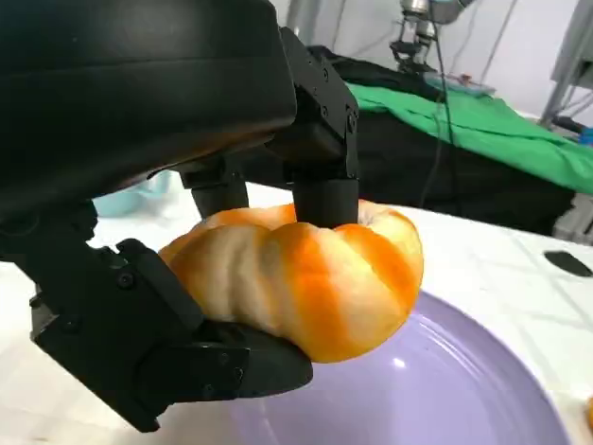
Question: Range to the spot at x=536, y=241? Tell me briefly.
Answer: About 51.6 cm.

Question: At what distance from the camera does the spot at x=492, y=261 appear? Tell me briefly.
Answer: Maybe 43.2 cm.

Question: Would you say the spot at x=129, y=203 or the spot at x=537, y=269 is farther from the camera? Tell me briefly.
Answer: The spot at x=537, y=269 sits farther back.

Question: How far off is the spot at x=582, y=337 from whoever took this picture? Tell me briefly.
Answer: Depth: 33.0 cm.

